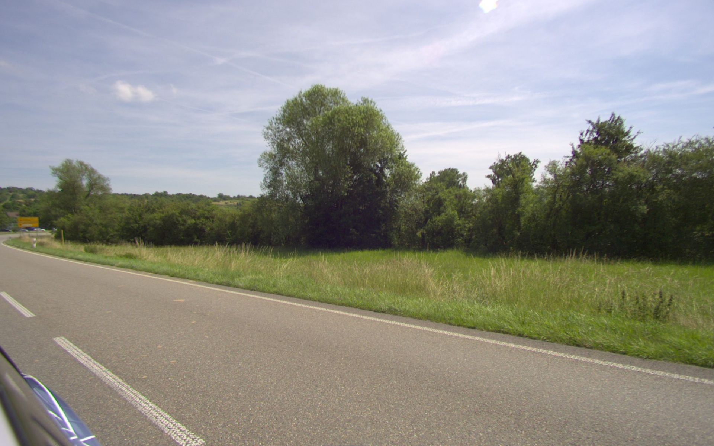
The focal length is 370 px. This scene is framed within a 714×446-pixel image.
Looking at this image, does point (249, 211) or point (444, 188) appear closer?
point (444, 188)

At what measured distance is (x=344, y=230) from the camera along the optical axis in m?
34.8

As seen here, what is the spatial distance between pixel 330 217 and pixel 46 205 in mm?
68370

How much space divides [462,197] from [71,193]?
82.2 metres

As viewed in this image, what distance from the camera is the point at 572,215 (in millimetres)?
26477

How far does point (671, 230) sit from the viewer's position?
70.4 feet

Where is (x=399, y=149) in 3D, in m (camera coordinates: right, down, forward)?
(4.55, -6.60, 34.90)

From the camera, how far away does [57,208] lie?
7249cm

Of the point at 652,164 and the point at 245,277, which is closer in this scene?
the point at 245,277

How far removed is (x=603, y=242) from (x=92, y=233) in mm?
66269

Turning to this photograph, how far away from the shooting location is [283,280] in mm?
11632

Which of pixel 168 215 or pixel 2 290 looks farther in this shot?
pixel 168 215

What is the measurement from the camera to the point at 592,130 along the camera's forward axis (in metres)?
24.8

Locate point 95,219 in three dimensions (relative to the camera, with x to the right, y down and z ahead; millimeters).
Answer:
(-41384, -324, 60049)

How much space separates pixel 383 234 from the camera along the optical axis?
32.6 m

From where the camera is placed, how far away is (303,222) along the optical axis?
121ft

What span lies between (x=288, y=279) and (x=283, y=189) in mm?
26532

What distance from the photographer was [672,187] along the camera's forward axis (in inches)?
861

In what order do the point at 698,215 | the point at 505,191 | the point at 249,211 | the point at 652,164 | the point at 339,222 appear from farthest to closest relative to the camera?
the point at 249,211, the point at 339,222, the point at 505,191, the point at 652,164, the point at 698,215

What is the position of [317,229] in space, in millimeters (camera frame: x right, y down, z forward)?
(-3085, 694, 33940)

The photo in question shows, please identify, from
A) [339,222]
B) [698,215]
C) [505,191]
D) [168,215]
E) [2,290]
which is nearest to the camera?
[2,290]

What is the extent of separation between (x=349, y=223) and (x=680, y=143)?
22299 millimetres

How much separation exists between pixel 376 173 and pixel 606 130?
1700cm
